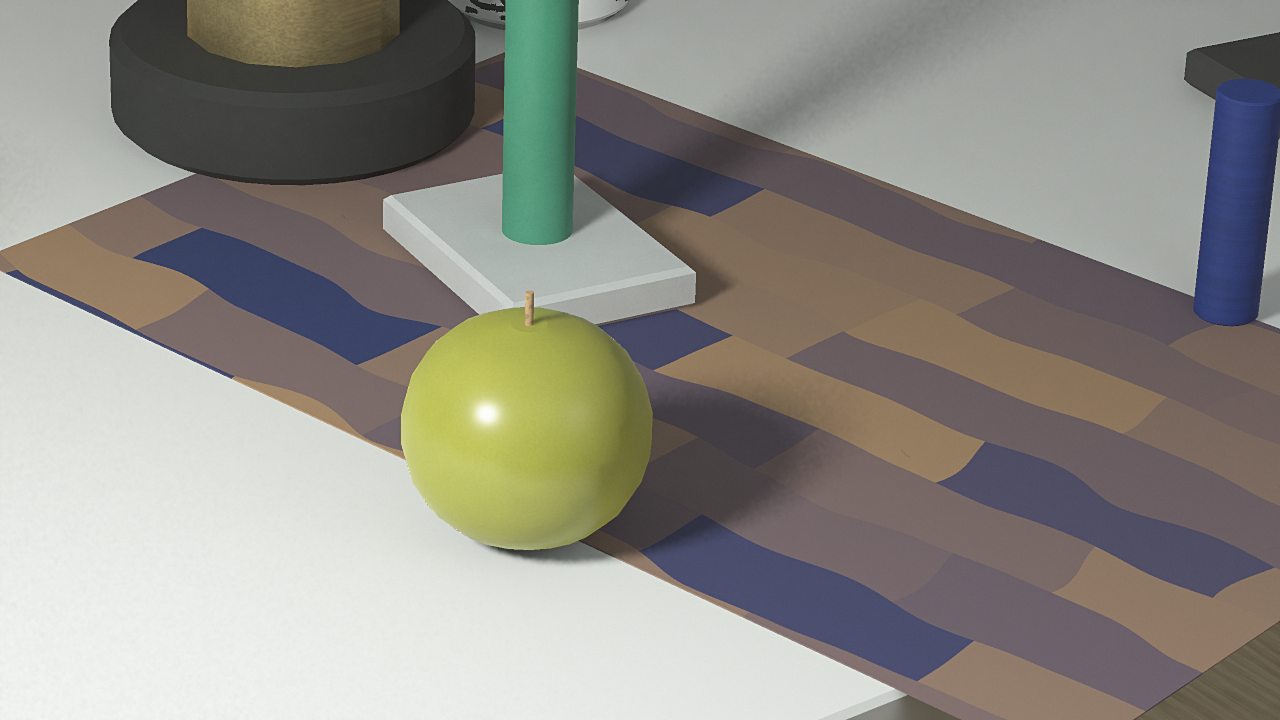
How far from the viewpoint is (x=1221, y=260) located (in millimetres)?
1266

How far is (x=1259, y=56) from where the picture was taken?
1.447 m

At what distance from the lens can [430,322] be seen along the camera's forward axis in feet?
4.133

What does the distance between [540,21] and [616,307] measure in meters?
0.096

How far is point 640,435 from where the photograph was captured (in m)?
1.109

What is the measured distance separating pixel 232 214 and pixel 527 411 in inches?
10.69

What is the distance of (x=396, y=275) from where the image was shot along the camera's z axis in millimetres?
1290

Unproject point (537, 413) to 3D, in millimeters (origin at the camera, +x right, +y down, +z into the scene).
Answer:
(-29, 15, 1089)

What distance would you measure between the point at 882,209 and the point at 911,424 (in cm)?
16.0

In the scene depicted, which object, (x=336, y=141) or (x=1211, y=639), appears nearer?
(x=1211, y=639)

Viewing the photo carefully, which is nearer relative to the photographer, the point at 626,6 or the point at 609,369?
the point at 609,369

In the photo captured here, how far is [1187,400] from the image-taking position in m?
1.228

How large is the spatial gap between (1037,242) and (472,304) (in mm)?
204

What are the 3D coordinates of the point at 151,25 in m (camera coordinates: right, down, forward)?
(-0.175, -0.120, 1.387)

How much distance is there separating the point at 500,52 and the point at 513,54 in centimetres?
21.6

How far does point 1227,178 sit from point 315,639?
35.7 centimetres

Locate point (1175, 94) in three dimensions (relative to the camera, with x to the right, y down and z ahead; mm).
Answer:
(201, -100, 1452)

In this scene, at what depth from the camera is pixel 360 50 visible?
1.366 metres

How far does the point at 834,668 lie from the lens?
1.077m

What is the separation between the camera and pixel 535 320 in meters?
1.111

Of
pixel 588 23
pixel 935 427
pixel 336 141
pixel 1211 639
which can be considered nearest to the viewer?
pixel 1211 639

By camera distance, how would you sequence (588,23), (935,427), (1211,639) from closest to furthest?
1. (1211,639)
2. (935,427)
3. (588,23)
